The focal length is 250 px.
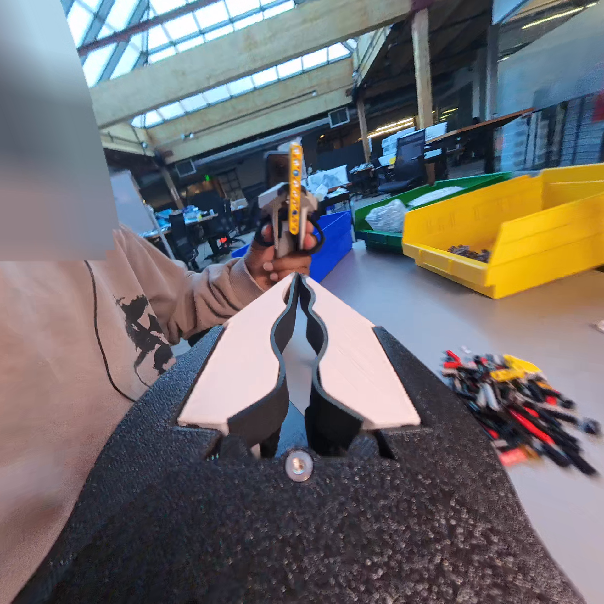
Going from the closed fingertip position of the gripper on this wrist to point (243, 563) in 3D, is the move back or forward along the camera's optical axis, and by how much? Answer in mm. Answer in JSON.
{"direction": "back", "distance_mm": 113}

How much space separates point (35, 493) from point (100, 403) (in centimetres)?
6.5

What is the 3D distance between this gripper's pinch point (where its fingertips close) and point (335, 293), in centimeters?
34.0

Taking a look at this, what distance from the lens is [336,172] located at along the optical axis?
110.36 inches

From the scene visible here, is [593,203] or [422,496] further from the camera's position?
[593,203]

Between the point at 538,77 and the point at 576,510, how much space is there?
6.251m

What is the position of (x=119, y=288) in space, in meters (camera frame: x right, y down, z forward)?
(-0.217, -0.016, 0.302)

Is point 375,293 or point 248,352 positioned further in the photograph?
point 375,293

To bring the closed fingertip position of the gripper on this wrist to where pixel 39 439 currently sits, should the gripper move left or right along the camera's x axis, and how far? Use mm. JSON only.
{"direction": "left", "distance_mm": 174}

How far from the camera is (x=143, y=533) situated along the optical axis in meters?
0.043

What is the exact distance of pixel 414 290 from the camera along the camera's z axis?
1.355 feet

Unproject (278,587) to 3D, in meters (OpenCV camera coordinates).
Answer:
(-0.004, 0.042, 0.038)

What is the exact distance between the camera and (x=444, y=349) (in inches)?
10.94

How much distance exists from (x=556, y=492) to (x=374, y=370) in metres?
0.174

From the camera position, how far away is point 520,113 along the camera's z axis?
253.6cm

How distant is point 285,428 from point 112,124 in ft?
20.089

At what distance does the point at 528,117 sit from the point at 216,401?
6544 mm

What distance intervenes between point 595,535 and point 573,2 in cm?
632.6

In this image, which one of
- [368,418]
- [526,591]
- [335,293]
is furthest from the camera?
[335,293]

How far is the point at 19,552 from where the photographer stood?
0.144 meters

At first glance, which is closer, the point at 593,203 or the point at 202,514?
the point at 202,514

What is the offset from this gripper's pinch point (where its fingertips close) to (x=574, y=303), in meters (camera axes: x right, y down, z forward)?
(0.307, 0.016, 0.134)

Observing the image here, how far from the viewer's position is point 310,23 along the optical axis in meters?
3.925

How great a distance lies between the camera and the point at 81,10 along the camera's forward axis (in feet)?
13.013

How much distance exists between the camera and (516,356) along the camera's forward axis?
24.4 cm

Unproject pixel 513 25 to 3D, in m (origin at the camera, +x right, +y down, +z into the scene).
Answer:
(3.443, -4.509, 4.130)

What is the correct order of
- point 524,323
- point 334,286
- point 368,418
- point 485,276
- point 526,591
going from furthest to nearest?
point 334,286
point 485,276
point 524,323
point 368,418
point 526,591
